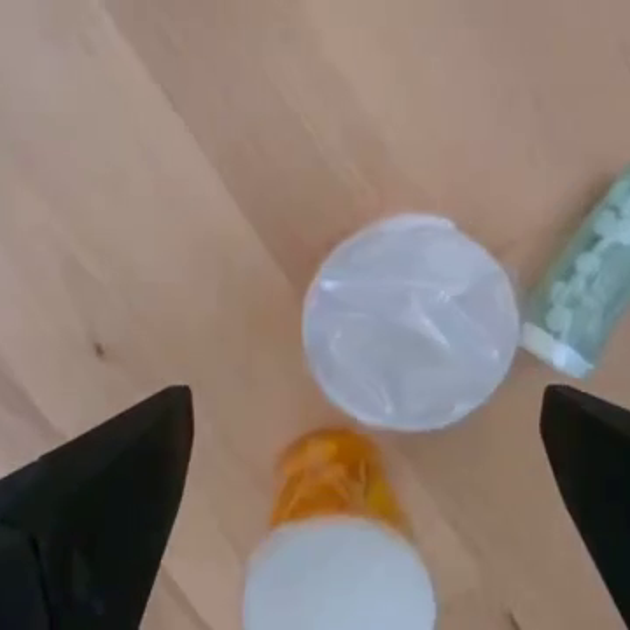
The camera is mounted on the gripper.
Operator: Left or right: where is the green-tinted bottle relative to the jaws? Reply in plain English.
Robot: I'd say right.
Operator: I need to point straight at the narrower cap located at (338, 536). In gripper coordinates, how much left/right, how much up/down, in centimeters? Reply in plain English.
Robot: The in-plane displacement from the gripper axis to the narrower cap located at (338, 536) amounts to 0.8cm to the left and 3.7cm down.
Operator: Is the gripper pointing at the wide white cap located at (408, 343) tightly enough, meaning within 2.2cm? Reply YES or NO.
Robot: YES
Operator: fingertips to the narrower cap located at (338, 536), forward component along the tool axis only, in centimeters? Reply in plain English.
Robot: Estimated 0.8cm.
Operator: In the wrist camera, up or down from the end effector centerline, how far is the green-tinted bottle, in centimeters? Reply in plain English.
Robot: I'd say 1.1cm up.
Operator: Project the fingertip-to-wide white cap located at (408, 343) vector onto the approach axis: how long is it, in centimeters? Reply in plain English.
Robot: 1.4cm or so.
